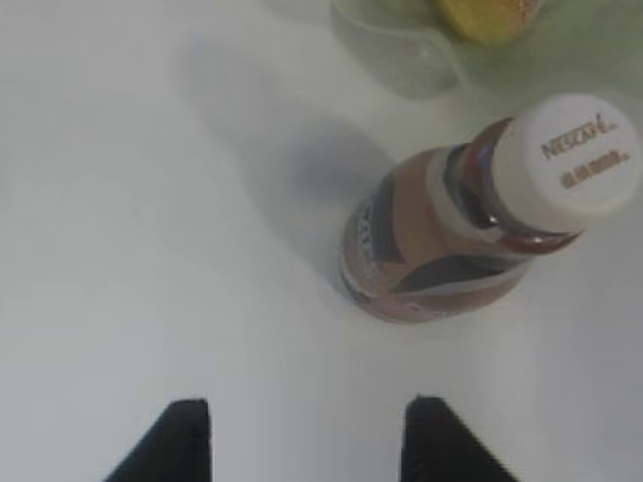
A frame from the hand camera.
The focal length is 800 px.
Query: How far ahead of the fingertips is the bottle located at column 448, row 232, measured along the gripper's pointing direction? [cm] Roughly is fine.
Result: 12 centimeters
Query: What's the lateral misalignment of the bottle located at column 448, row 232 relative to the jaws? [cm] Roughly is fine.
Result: 4 centimeters to the right
